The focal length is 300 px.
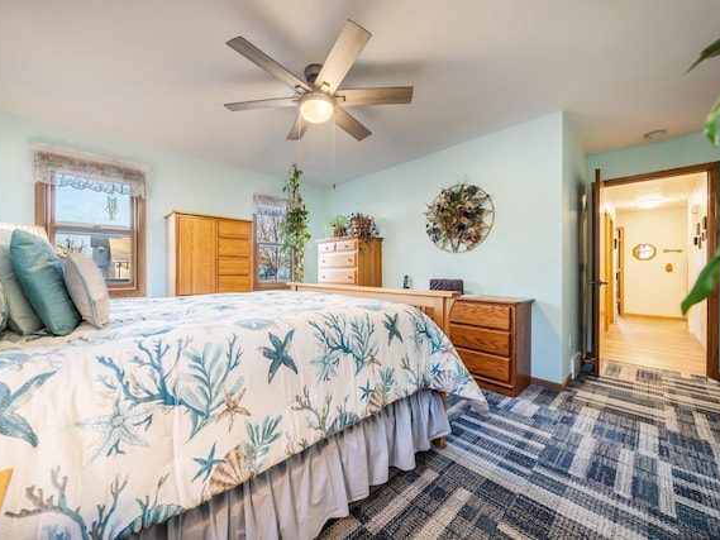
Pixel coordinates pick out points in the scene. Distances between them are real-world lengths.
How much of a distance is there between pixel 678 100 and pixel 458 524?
3.52 metres

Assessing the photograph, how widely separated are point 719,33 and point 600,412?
2.59 m

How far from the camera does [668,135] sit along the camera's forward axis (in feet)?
10.5

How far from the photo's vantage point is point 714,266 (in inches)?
16.5

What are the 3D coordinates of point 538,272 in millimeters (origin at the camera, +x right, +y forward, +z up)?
(1700, 2940, -24)

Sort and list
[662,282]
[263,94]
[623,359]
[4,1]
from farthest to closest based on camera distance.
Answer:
[662,282] > [623,359] > [263,94] > [4,1]

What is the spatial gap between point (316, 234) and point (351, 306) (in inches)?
147

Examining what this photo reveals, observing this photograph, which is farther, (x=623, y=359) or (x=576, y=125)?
(x=623, y=359)

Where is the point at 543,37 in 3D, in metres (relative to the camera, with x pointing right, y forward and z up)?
(1.11, 1.87, 1.43)

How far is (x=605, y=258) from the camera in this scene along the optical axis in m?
5.25

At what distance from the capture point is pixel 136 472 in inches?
30.4

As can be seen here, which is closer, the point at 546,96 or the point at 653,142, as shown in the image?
the point at 546,96

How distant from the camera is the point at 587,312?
12.1 ft

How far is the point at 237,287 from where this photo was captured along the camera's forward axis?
145 inches

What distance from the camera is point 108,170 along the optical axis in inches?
119

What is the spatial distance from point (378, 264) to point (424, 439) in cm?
272

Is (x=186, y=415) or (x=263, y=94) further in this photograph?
(x=263, y=94)

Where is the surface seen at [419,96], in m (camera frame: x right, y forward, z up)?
(0.48, 2.48, 1.44)

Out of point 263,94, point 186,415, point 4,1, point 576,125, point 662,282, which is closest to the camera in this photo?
point 186,415

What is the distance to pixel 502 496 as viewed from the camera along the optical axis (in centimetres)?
151

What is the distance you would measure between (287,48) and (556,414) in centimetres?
325

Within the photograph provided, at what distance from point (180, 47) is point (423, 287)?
3265 mm

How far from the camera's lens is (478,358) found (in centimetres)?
284
